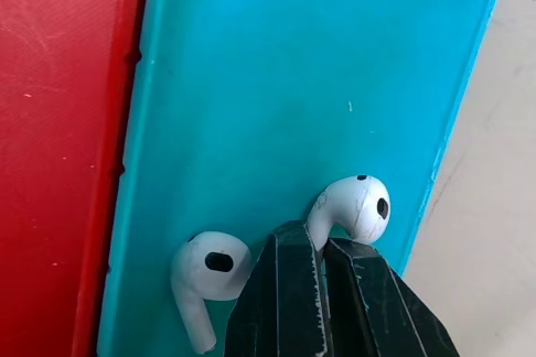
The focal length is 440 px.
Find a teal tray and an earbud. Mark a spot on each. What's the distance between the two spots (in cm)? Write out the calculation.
Teal tray: at (296, 73), depth ≈ 9.9 cm
Earbud: at (212, 263), depth ≈ 9.3 cm
Gap across the image ≈ 4.6 cm
Depth gap = 9.9 - 9.3 = 0.6 cm
Distance = sqrt(gap across the image^2 + depth gap^2) = sqrt(4.6^2 + 0.6^2) = 4.6 cm
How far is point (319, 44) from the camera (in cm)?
9.9
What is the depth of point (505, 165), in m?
0.13
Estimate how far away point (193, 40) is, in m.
0.09
